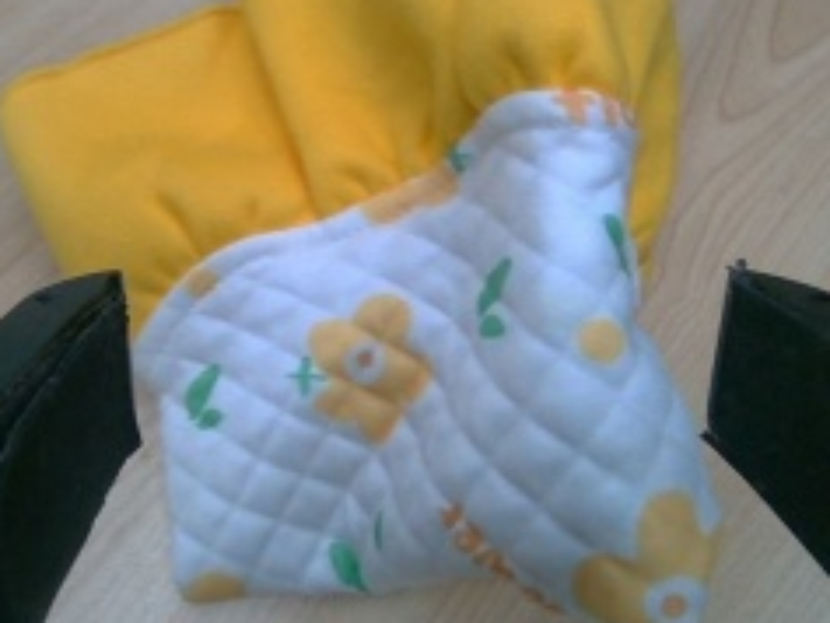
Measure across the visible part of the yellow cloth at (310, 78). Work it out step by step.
Physical span ≈ 15.5 cm
Opposite edges: (5, 123), (671, 27)
Span in the image = √((671 − 5)² + (123 − 27)²) = 673 px
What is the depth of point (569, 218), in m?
0.12
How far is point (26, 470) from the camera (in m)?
0.07
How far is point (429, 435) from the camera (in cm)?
14.5
